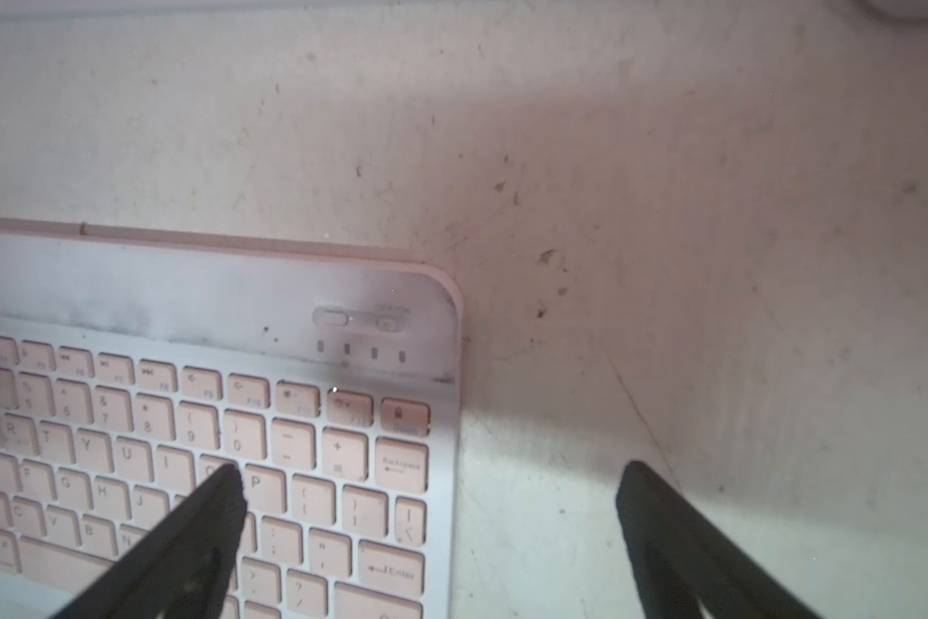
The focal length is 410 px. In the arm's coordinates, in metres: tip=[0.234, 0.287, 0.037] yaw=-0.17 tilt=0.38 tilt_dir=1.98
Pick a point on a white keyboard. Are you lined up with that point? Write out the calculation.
White keyboard: at (78, 369)
Where the gripper would land: (451, 426)
Error right in the picture: about -0.134 m
Error up in the picture: about 0.003 m
Picture right, in the arm's axes = (cos(yaw), sin(yaw)) = (cos(-0.17), sin(-0.17)) = (0.986, -0.169)
Picture up, in the arm's axes = (-sin(yaw), cos(yaw)) = (0.169, 0.986)
Move = error right * picture right + error up * picture up = -0.134 * (0.986, -0.169) + 0.003 * (0.169, 0.986) = (-0.132, 0.026) m
New position = tip + move = (0.234, 0.287) + (-0.132, 0.026) = (0.102, 0.313) m
Length of the move = sqrt((-0.132)^2 + 0.026^2) = 0.135 m
Lined up (within 0.02 m)? 0.135 >= 0.02, so no
